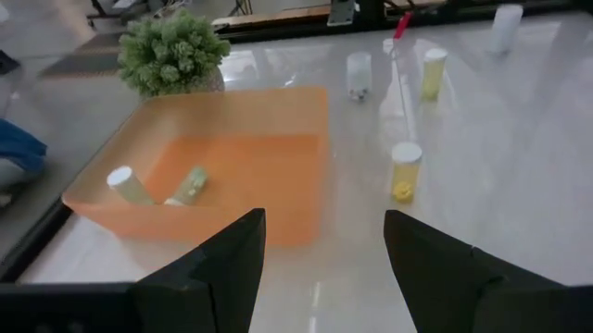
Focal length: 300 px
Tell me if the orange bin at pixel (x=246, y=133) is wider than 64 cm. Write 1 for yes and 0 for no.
0
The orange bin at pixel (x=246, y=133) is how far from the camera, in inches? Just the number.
16.4
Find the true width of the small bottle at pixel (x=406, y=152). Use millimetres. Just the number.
21
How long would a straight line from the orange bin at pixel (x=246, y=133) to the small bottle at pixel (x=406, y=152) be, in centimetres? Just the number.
22.5
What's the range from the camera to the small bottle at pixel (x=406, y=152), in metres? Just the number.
0.274
